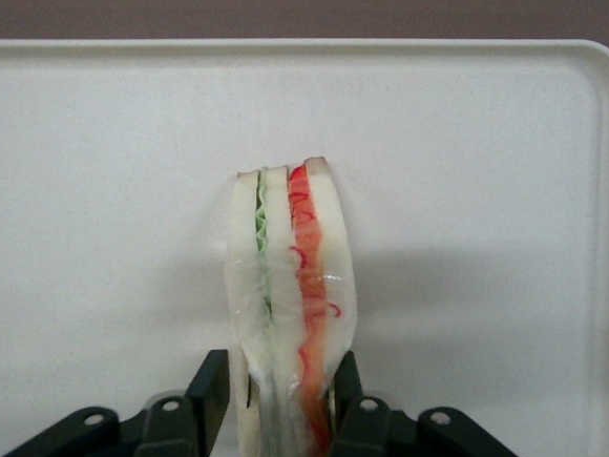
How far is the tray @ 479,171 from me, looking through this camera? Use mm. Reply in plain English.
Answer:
The depth of the tray @ 479,171 is 216 millimeters.
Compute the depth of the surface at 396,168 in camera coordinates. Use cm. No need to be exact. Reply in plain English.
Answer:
In camera coordinates, the surface at 396,168 has a depth of 21 centimeters.
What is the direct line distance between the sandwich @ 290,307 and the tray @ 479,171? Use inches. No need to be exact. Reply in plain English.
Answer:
A string stretched from the sandwich @ 290,307 to the tray @ 479,171 would measure 5 inches.
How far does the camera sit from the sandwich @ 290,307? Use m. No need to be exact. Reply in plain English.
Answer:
In camera coordinates, the sandwich @ 290,307 has a depth of 0.15 meters.
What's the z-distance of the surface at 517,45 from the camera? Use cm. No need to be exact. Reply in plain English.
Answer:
The surface at 517,45 has a depth from the camera of 21 centimeters.
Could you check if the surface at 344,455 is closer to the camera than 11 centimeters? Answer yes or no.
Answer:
Yes.
